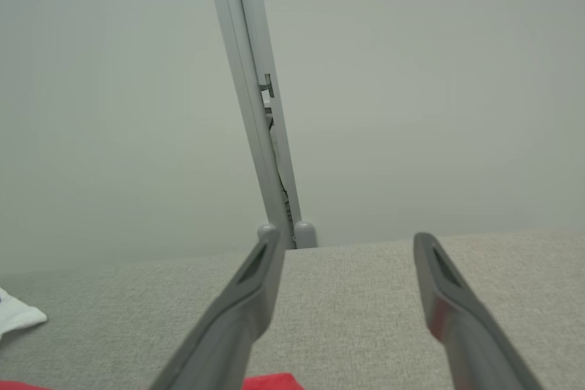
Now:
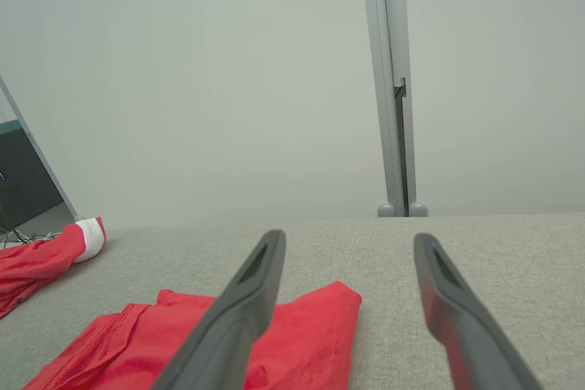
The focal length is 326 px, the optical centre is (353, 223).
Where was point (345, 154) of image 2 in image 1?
[208, 165]
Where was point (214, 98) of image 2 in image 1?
[21, 95]
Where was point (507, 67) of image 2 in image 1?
[384, 63]
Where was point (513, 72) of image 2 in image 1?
[392, 69]
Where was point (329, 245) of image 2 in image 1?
[123, 311]
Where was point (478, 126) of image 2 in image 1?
[360, 131]
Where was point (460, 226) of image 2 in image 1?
[316, 266]
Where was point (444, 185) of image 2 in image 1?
[330, 199]
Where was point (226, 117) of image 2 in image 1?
[43, 120]
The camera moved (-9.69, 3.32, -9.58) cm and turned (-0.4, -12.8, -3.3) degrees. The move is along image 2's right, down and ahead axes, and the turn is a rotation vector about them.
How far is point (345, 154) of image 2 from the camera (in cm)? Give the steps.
Same point in image 1: (208, 165)
Lens distortion: small
Without the rotation = (208, 165) rotated by (0.4, 12.8, 3.3) degrees = (292, 161)
Parallax in x = 292 − 345 = -53 px
Pixels from centre = 292 − 353 = -61 px
Depth = (focal length × move right − pixels from centre × move ahead) / parallax = (326 × (-9.69) − (-61) × (-9.58)) / (-53) = (-3158.94 − 584.38) / (-53) = -3743.32 / (-53) = 70.6 cm
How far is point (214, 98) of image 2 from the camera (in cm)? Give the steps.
Same point in image 1: (21, 95)
Lens distortion: too large to triangulate
Depth by eye ≈ 69.4 cm
